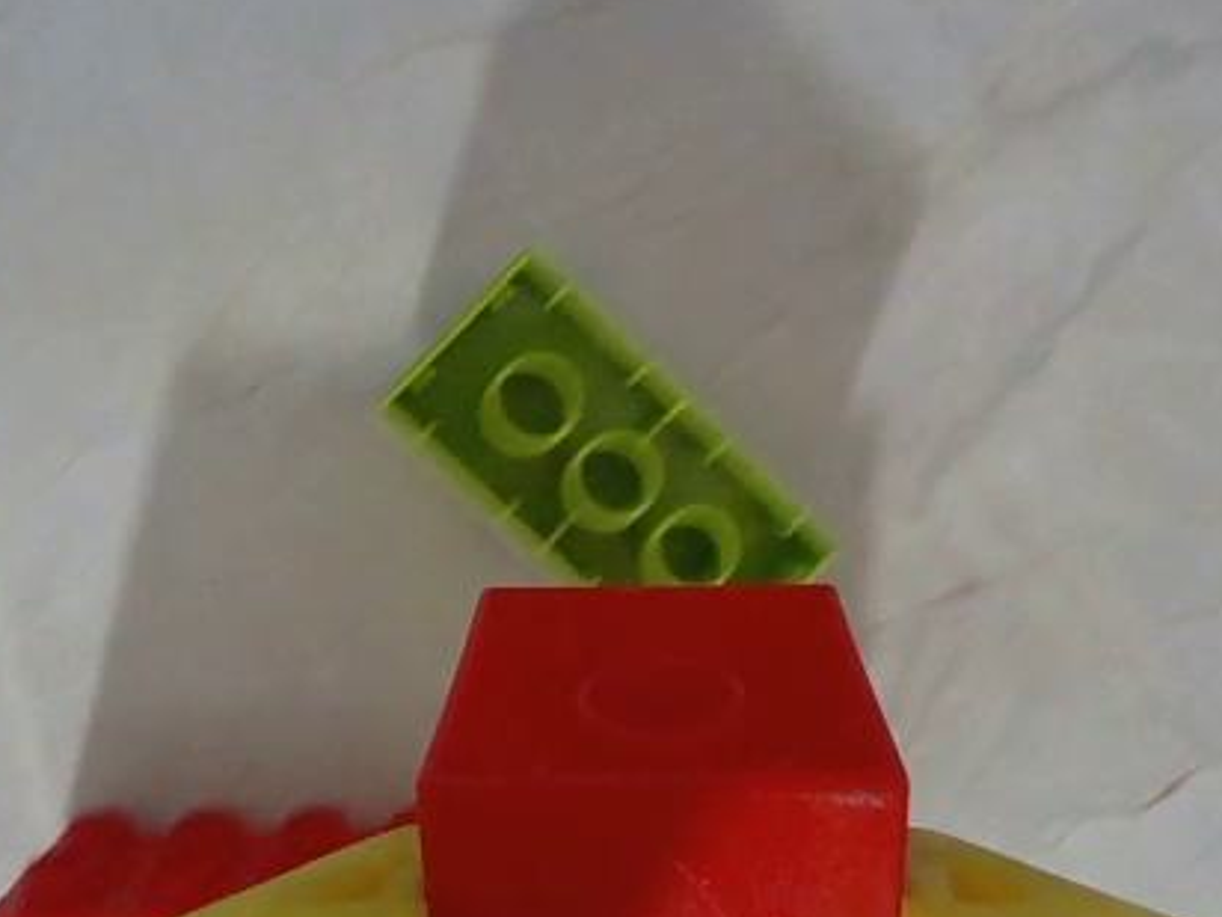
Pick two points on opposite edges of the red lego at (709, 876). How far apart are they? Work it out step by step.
Actual size ≈ 3.0 cm
Opposite edges: (425, 876), (900, 876)
Apparent size = 900 − 425 = 475 px
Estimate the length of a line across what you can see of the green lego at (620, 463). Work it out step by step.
Actual size ≈ 3.0 cm
Opposite edges: (538, 548), (684, 397)
Apparent size = √((684 − 538)² + (548 − 397)²) = 210 px
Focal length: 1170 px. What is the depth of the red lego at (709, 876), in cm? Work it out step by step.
Distance = focal length × actual size ÷ apparent size = 1170 × 3.0 ÷ 475 = 7.4 cm
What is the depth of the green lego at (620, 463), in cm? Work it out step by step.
Distance = focal length × actual size ÷ apparent size = 1170 × 3.0 ÷ 210 = 16.7 cm
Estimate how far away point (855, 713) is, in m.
0.081
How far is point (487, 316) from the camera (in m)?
0.167
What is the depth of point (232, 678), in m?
0.184
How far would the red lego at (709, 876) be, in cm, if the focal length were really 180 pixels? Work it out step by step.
Distance = focal length × actual size ÷ apparent size = 180 × 3.0 ÷ 475 = 1.1 cm
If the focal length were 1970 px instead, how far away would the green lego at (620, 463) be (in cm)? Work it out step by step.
Distance = focal length × actual size ÷ apparent size = 1970 × 3.0 ÷ 210 = 28.1 cm
